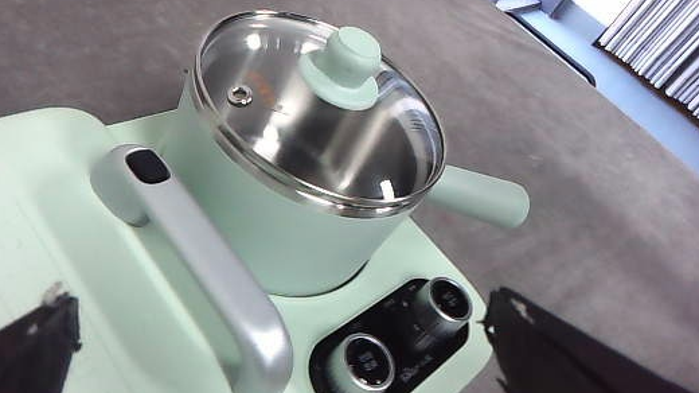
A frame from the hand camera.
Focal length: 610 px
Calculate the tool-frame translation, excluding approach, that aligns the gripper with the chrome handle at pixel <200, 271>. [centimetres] Left: 3.8 centimetres, down: 6.8 centimetres.
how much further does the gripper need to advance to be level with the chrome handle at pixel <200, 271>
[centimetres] 13.0 centimetres.
